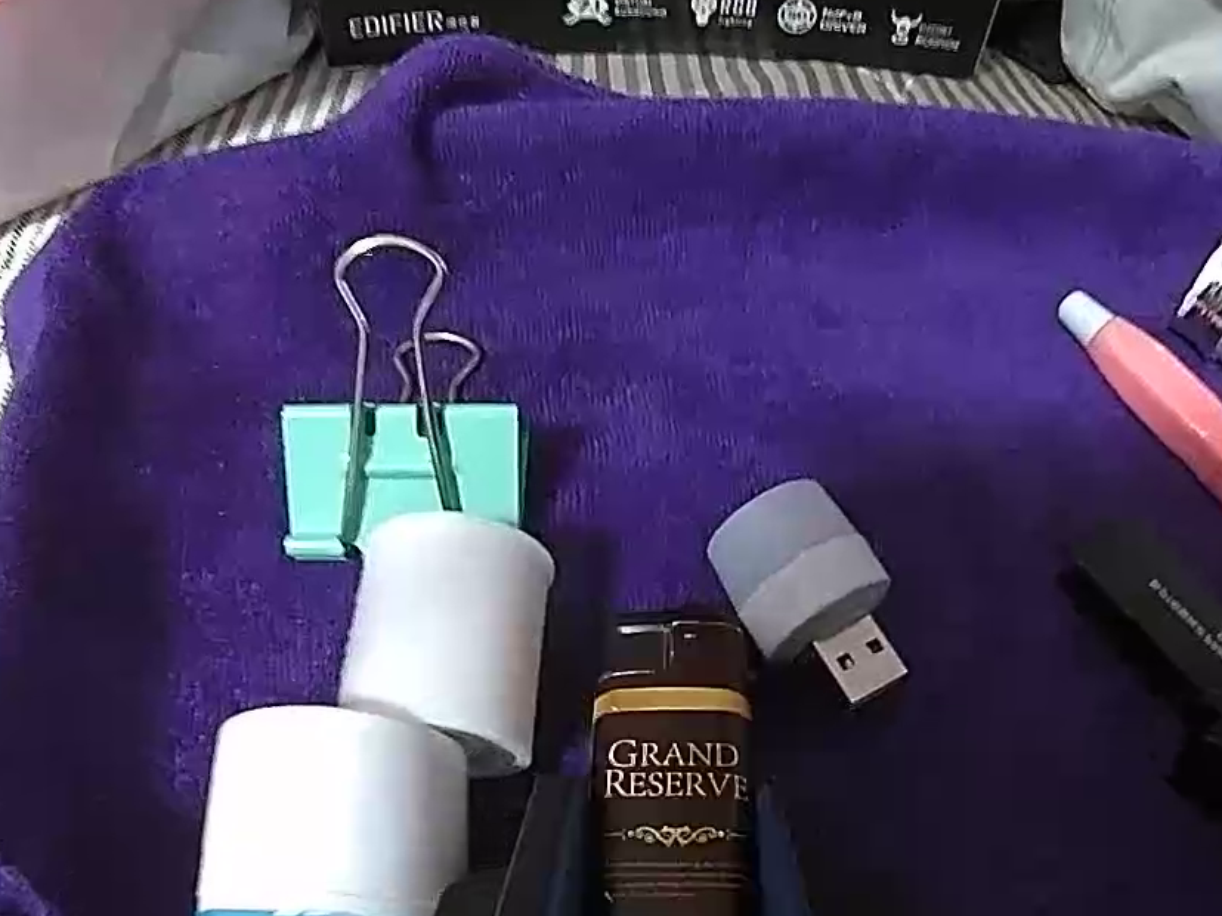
<question>If the photo is rotated 90 degrees clockwise, which ends up farther left: the white roll located at 455,590 or the pink pen located at 1153,383? Format: JSON</question>
<answer>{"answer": "the white roll"}</answer>
<question>For someone standing across from the camera and looking straight back at it, is the white roll located at 455,590 to the right or left of the pink pen located at 1153,383? Format: JSON</question>
<answer>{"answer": "right"}</answer>
<question>Suppose a coordinate system puts the white roll located at 455,590 at a lower x than the pink pen located at 1153,383. Toward which image side, right or left, does x increase? Format: JSON</question>
<answer>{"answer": "right"}</answer>
<question>Using a camera frame where z increases straight out from the lens, is the z value of the pink pen located at 1153,383 larger than that of the white roll located at 455,590? Format: JSON</question>
<answer>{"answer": "yes"}</answer>
